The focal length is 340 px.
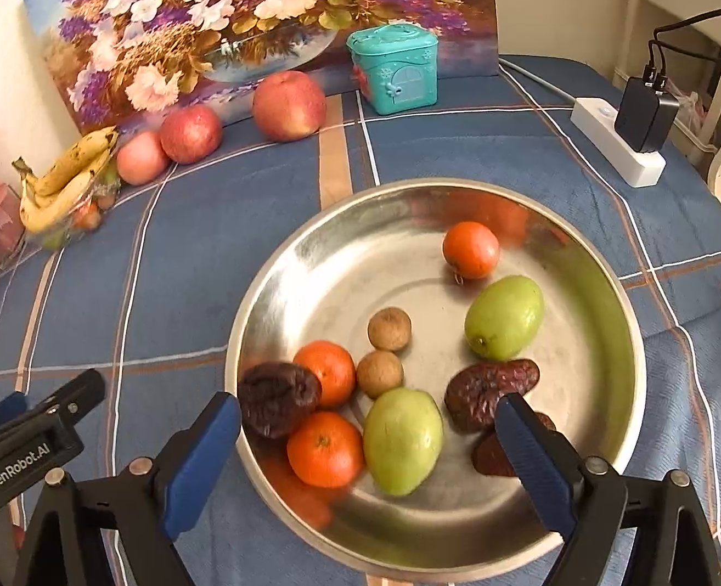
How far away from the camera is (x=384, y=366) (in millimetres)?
172

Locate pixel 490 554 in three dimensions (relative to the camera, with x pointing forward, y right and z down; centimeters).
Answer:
(11.0, 5.9, 11.9)

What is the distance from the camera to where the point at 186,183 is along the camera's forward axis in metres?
0.321

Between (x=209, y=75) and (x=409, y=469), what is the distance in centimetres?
44.7

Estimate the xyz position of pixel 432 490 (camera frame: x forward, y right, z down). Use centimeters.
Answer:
(15.4, 3.8, 10.4)

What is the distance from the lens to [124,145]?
0.317 metres

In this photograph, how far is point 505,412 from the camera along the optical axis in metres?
0.097

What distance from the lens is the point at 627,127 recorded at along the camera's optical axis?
0.207 m

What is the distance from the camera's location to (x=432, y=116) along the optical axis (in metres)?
0.305

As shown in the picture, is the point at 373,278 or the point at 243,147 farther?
the point at 243,147

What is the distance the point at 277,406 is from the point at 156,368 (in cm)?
14.5

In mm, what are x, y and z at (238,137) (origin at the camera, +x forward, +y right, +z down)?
(353, -146, -186)

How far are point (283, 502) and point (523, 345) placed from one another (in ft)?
0.475

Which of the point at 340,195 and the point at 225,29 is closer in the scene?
the point at 340,195

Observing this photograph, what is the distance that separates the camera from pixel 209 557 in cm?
14.6

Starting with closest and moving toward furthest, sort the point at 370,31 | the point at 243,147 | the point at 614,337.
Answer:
1. the point at 614,337
2. the point at 370,31
3. the point at 243,147

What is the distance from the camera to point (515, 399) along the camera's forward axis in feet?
0.313

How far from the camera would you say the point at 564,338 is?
0.583 feet

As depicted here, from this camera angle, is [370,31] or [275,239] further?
[370,31]

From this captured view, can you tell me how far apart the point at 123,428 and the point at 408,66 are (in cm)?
40.6

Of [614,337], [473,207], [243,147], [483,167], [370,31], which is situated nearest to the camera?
[614,337]

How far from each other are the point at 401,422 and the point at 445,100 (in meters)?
0.335

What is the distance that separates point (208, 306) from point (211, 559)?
18.1 cm
